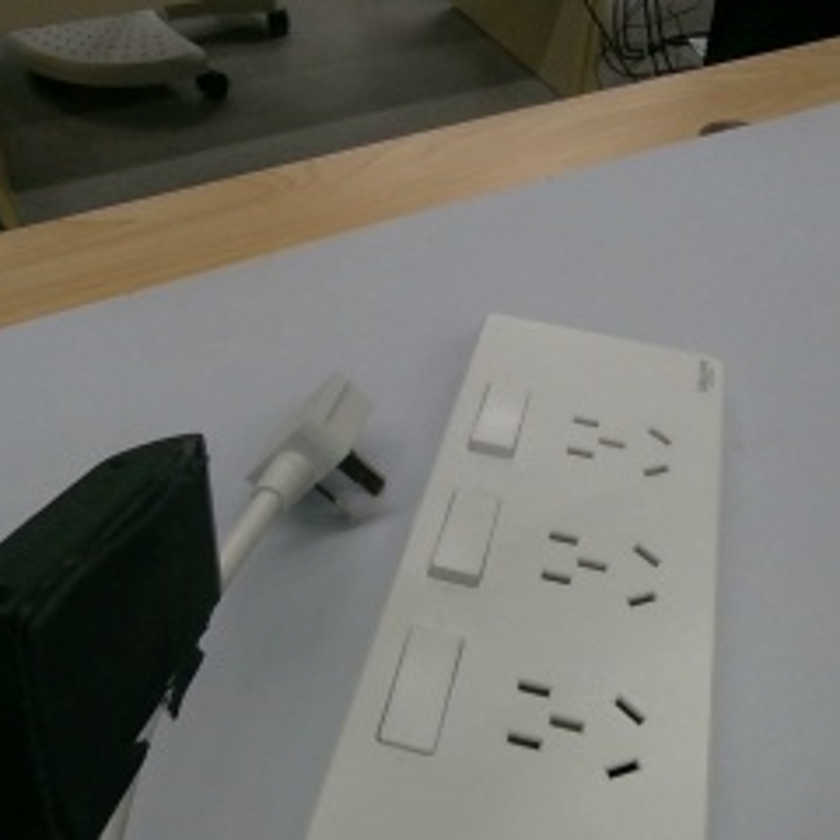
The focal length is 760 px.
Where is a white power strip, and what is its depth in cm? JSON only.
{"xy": [530, 726], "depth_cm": 17.9}
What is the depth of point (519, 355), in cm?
25.9
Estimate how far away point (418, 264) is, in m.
0.326
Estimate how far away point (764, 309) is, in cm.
31.6
